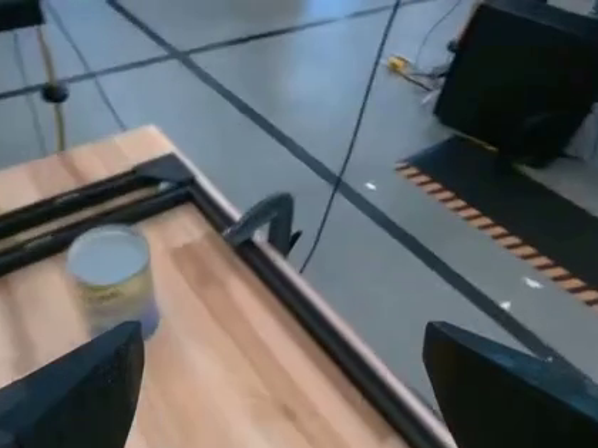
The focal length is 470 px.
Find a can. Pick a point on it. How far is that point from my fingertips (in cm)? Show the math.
Where the fingertips would meet: at (291, 337), depth ≈ 10.9 cm
Can: at (110, 251), depth ≈ 38.7 cm
Forward = object depth - fingertip depth = 38.7 - 10.9 = 27.8 cm
Right of the fingertips ≈ -12.4 cm
Down from the fingertips ≈ -2.5 cm
Distance = √(forward² + right² + down²) = √(27.8² + (-12.4)² + (-2.5)²) = 30.5 cm
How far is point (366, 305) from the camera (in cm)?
154.6
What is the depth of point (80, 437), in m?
0.073
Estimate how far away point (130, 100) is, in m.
2.311
